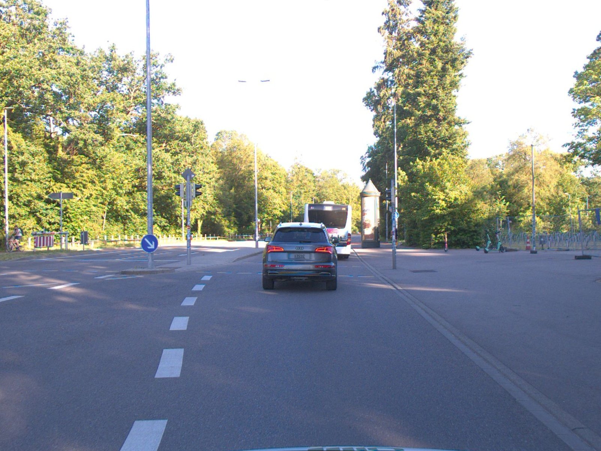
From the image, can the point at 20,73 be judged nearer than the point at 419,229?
Yes

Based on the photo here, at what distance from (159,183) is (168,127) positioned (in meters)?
7.13

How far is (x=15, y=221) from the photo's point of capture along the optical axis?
49.1 meters

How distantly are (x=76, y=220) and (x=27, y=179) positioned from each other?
18.7ft

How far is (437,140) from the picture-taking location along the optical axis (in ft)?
190

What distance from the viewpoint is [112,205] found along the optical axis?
65419 mm

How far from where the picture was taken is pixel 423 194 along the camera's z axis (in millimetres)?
48123

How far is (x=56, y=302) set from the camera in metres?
11.8

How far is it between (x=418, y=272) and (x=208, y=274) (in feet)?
22.3

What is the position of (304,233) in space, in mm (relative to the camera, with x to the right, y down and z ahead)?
(104, 193, 14418)

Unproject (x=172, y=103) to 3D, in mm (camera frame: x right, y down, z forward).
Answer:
(-16191, -14829, 77751)

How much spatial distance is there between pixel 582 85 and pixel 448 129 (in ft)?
45.4

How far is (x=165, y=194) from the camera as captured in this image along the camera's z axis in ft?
257

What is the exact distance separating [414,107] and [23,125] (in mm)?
36888

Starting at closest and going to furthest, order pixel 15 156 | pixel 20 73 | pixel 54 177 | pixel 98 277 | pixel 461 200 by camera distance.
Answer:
1. pixel 98 277
2. pixel 20 73
3. pixel 461 200
4. pixel 15 156
5. pixel 54 177

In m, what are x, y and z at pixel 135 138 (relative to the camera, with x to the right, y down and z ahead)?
(-20.65, -10.42, 76.89)

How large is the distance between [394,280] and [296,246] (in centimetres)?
432

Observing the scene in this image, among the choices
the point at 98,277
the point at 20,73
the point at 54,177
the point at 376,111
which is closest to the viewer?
the point at 98,277

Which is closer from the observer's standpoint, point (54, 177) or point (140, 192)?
point (54, 177)

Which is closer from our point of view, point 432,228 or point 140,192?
point 432,228

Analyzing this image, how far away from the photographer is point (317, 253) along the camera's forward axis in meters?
14.2

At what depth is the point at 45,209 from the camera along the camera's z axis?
55.8 metres

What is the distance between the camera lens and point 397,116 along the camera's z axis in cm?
6508
